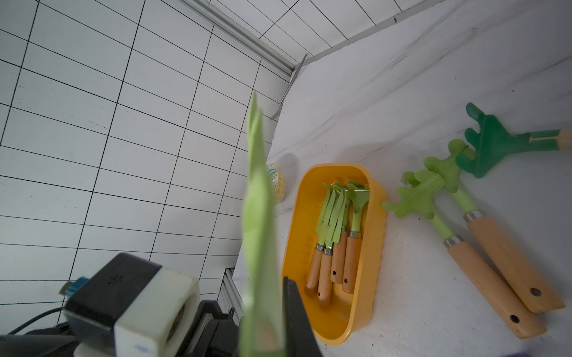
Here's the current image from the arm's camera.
Query: You're looking through the wrist camera. How would you move to aim straight at the wooden handle at <505, 299> (centimeters)?
Result: 21.3 right, 9.2 down
Query: Quick check: fingertips to the wooden handle at <505, 299>, along the approach axis, how far (centimeters)? Just the number.
Result: 6.0
